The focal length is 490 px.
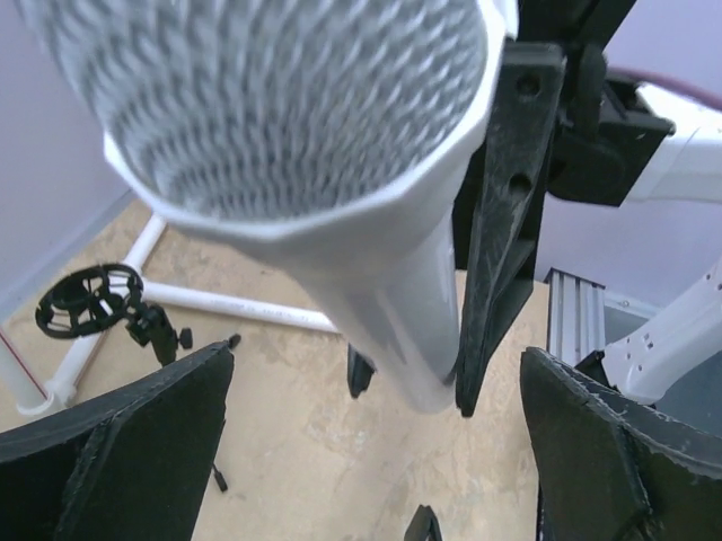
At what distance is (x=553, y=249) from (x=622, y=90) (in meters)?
0.55

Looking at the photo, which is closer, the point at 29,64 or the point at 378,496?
the point at 378,496

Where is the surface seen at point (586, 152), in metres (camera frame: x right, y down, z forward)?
(0.119, -0.062, 0.246)

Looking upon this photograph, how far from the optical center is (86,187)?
758 mm

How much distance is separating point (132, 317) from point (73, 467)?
15.90 inches

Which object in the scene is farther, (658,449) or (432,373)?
(432,373)

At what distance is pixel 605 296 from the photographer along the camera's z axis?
80.2 cm

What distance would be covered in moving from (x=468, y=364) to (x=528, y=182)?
66 mm

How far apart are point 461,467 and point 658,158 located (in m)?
0.45

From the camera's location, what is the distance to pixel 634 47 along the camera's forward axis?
56.5 centimetres

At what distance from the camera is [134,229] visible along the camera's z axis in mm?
781

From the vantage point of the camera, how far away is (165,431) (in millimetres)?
106

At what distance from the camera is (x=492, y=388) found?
26.17 inches

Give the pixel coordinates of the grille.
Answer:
(289,102)

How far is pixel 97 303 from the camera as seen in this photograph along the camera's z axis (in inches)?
18.41

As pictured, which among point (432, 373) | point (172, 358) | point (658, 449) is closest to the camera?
point (658, 449)

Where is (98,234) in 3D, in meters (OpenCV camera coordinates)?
(-0.394, -0.053, 0.764)

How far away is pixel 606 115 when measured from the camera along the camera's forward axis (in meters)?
0.25
